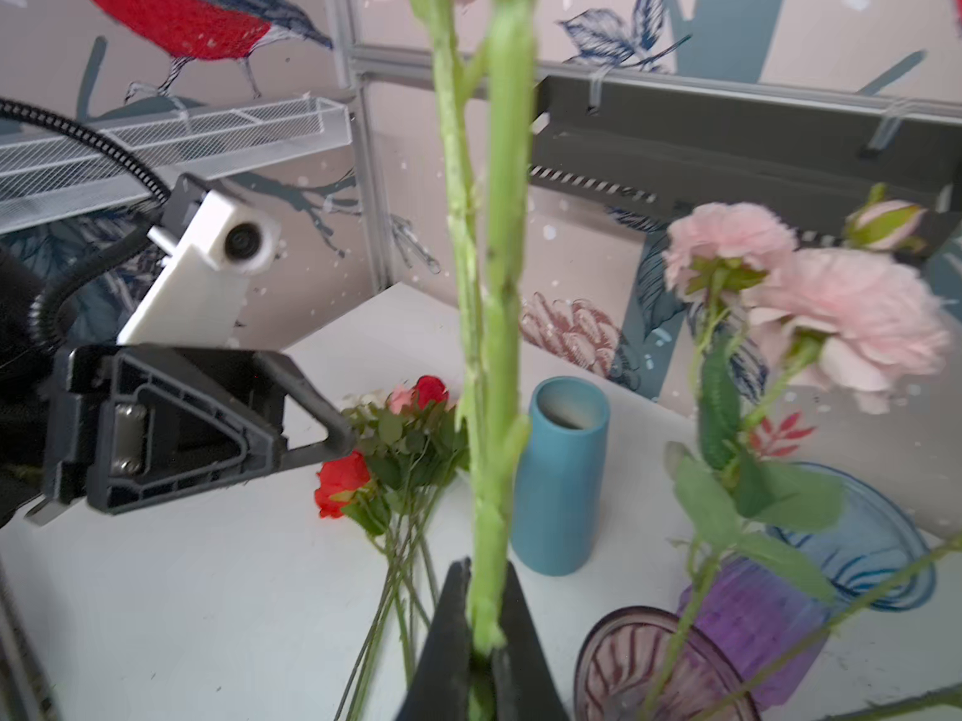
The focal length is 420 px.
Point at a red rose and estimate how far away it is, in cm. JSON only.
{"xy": [344, 474], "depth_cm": 51.9}
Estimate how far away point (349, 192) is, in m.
0.846
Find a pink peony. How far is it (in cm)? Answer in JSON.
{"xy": [845, 293], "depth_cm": 17.6}
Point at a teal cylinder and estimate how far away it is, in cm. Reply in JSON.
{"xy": [560, 471], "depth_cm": 37.5}
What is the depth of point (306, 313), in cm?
86.7
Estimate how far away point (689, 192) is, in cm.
38.1
